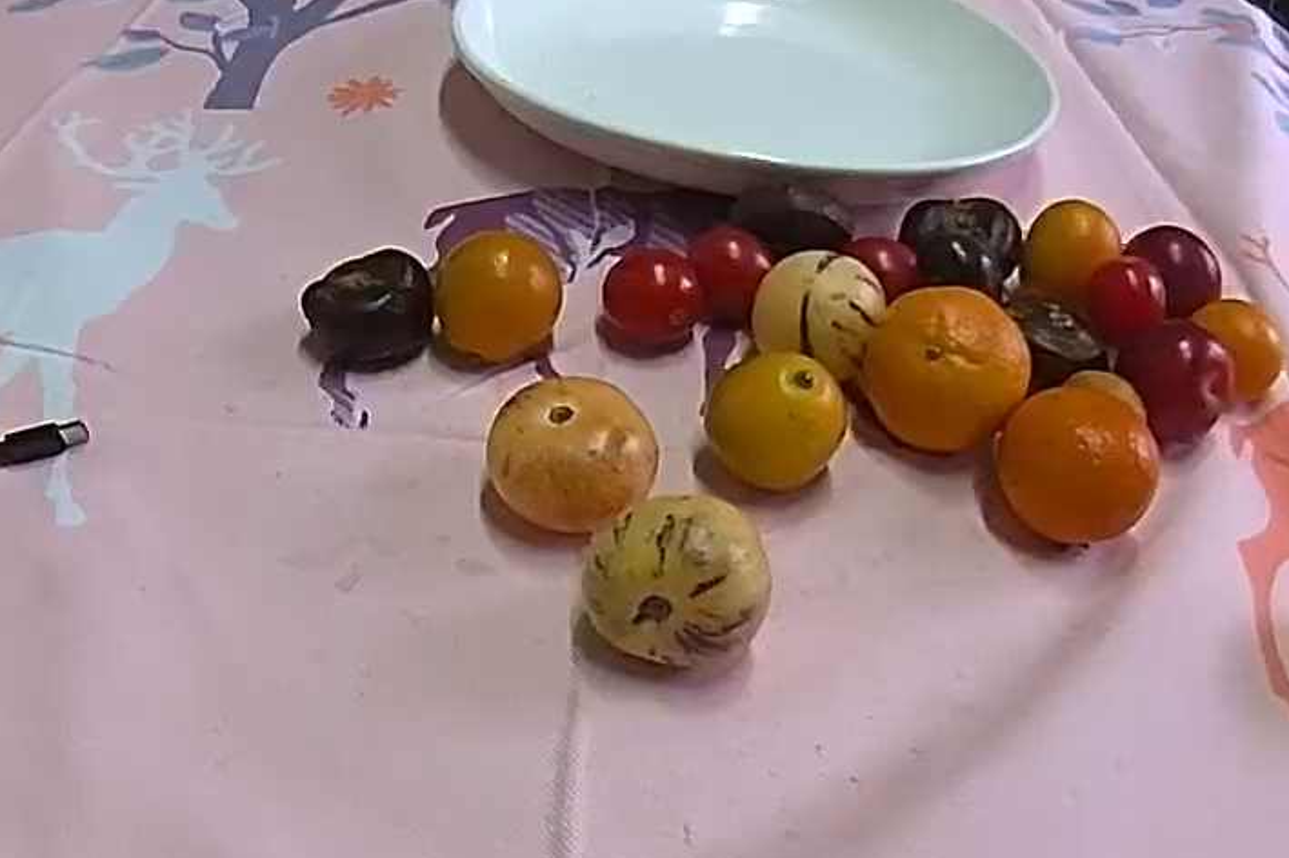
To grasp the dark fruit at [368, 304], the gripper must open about 0.04 meters.
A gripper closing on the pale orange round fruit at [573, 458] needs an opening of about 0.04 meters.
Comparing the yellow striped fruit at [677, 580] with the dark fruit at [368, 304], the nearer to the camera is the yellow striped fruit.
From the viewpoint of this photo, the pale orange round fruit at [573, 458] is 0.27 meters away.
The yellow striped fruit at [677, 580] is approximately 0.04 meters in width.
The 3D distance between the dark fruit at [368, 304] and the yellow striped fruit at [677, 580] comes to 0.14 meters.
